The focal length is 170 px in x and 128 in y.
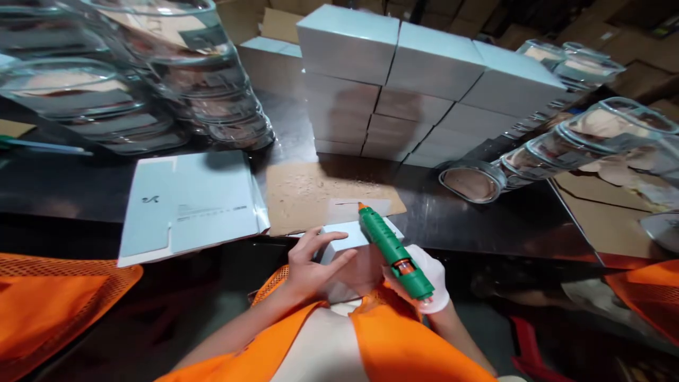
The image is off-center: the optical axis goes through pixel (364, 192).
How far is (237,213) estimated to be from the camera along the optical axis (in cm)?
35.2

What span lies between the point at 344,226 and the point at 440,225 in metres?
0.294

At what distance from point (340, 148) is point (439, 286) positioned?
0.465 meters

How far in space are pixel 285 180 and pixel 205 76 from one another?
27.7cm

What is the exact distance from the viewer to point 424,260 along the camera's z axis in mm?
251

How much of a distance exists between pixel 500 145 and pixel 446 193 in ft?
1.977

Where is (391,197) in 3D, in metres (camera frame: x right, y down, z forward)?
(0.074, 0.017, 0.466)

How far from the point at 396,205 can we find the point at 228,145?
52.1cm

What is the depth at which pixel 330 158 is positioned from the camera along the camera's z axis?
512 mm

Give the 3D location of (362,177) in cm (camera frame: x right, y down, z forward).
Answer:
(-0.7, -5.8, 49.0)

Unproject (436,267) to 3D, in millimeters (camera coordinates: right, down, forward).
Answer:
(106, 146, 247)

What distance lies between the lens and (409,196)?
0.483 m

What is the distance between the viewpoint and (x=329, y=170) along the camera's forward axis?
0.485 metres

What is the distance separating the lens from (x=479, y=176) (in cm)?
45.5

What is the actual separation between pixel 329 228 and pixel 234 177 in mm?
307

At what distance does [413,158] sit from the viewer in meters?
0.511

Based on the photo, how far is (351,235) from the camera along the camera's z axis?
0.889 feet

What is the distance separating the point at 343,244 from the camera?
9.89 inches
